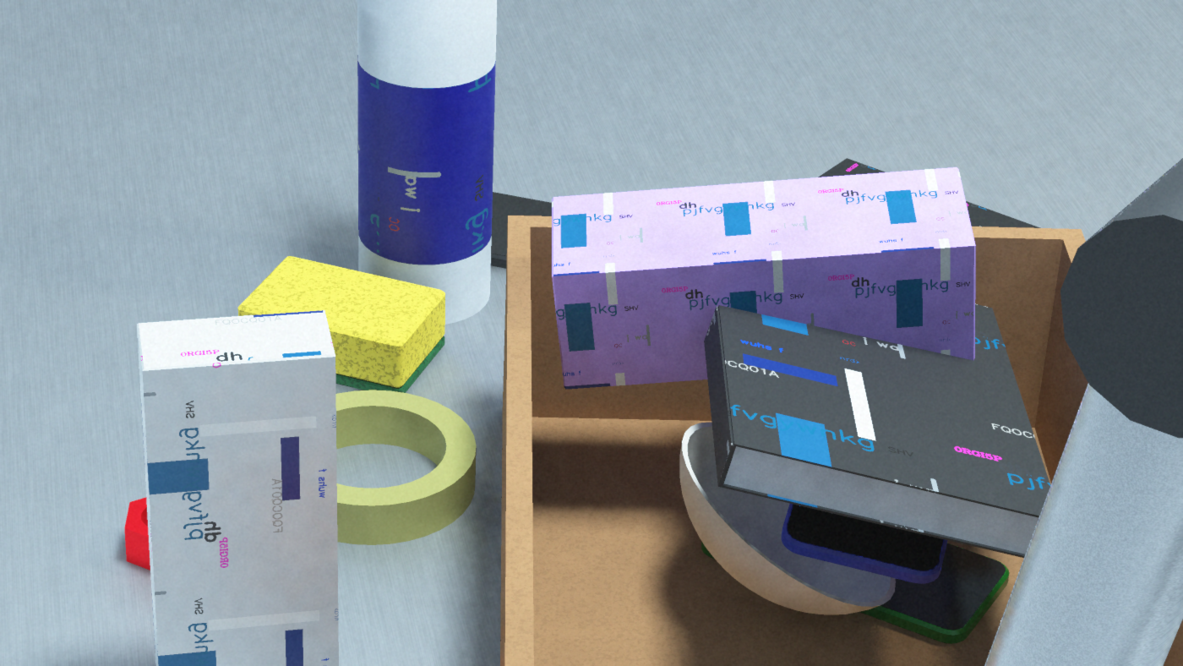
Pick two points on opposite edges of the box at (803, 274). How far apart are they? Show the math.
Physical span ≈ 20.1 cm
Edge pixels: (554, 293), (975, 262)
Span in the image = √((975 - 554)² + (293 - 262)²) = 422 px
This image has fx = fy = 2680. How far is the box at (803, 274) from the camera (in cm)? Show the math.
Distance = focal length × physical span / span in the image = 2680 × 20.1 / 422 = 127.6 cm
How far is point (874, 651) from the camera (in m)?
1.278
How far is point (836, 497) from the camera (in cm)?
117.4
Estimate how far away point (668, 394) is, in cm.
143.5
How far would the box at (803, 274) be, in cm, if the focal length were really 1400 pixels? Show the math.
Distance = focal length × physical span / span in the image = 1400 × 20.1 / 422 = 66.7 cm
